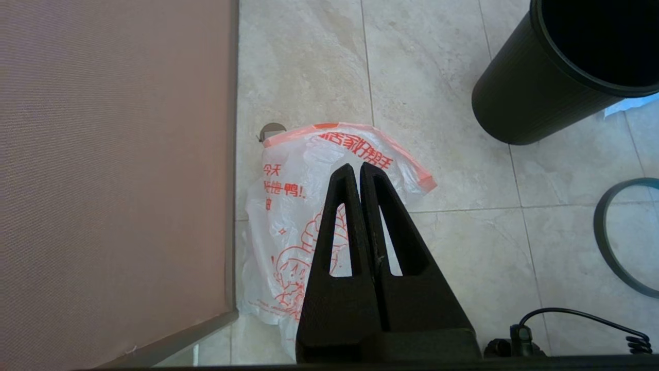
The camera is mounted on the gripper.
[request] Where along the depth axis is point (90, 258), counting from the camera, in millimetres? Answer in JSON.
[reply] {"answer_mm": 282}
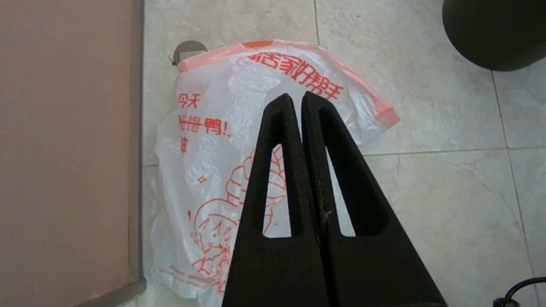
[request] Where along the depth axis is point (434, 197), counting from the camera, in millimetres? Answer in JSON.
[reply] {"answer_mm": 702}
